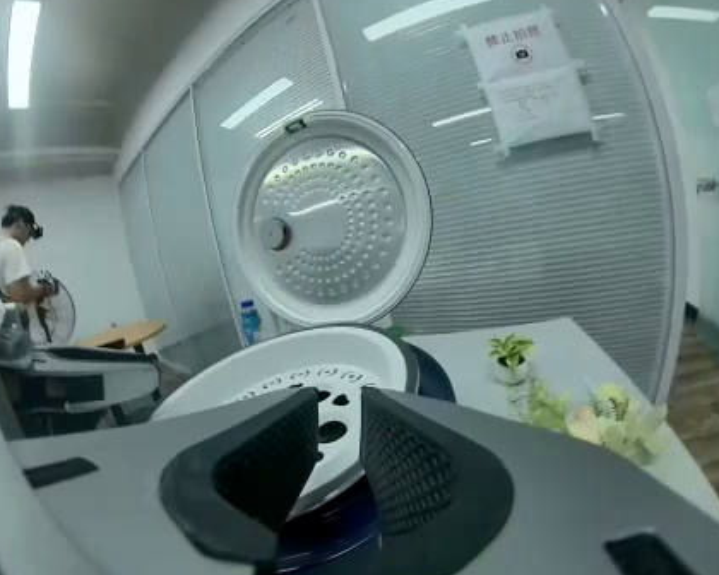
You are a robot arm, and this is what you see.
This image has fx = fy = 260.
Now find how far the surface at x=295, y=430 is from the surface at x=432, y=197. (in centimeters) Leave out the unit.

92.3

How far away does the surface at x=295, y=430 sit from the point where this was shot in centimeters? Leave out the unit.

9.2

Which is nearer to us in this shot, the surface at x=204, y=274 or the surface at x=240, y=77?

surface at x=240, y=77

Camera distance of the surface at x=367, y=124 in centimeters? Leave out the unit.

24.9

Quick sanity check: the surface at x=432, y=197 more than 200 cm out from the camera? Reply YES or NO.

NO

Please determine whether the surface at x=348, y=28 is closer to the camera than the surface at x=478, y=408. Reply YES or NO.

NO

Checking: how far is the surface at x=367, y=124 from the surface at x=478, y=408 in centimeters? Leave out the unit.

45.5

